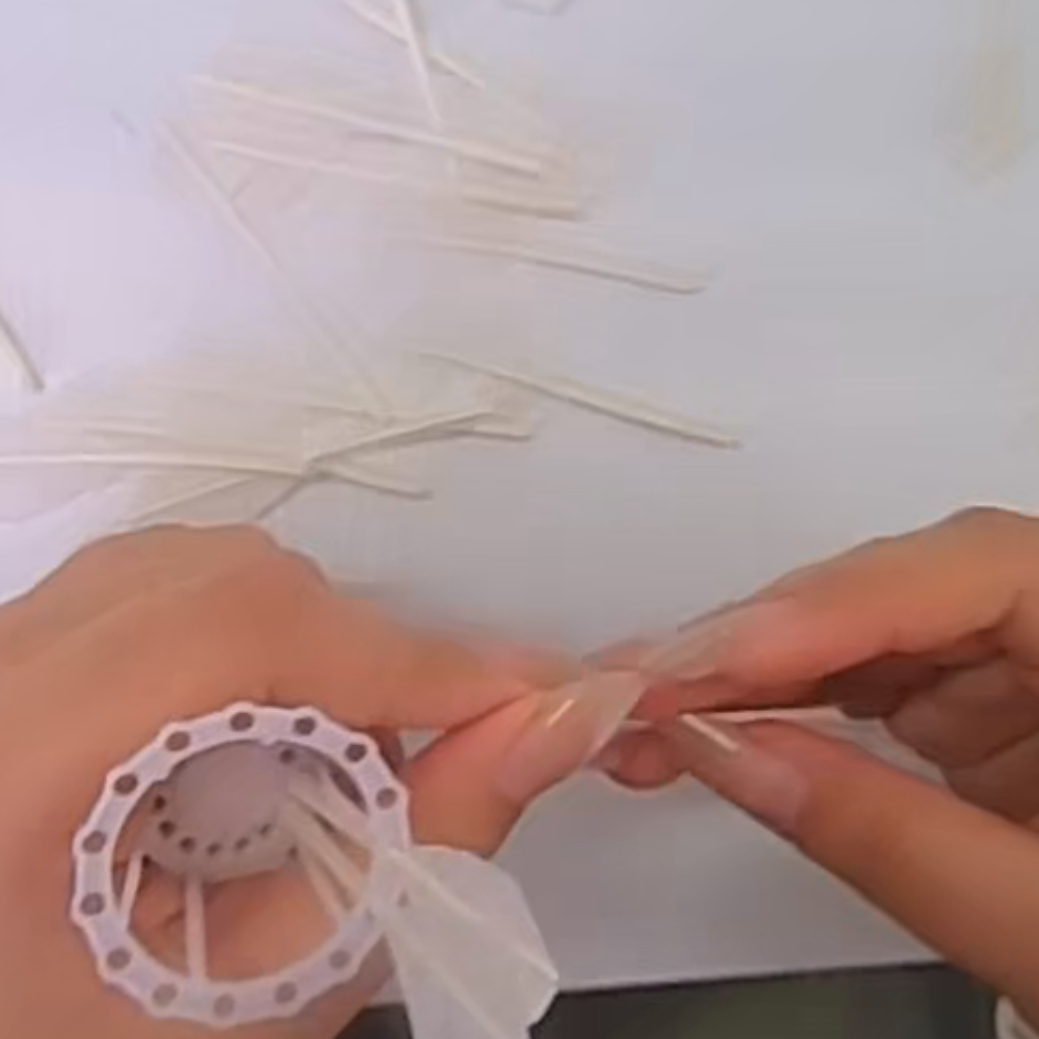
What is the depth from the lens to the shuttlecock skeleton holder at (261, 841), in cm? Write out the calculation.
Edge pixels: (74, 839), (409, 837)
Physical size parallel to the image plane ≈ 4.4 cm
Apparent size = sqrt((409 - 74)^2 + (839 - 837)^2) = 335 px
Focal length ≈ 1460 px
Distance from the camera = focal length * physical size / apparent size = 1460 * 4.4 / 335 = 19.2 cm
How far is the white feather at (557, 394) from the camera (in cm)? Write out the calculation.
Edge pixels: (427, 351), (735, 446)
Physical size parallel to the image plane ≈ 6.1 cm
Apparent size = sqrt((735 - 427)^2 + (446 - 351)^2) = 322 px
Distance from the camera = focal length * physical size / apparent size = 1460 * 6.1 / 322 = 27.7 cm
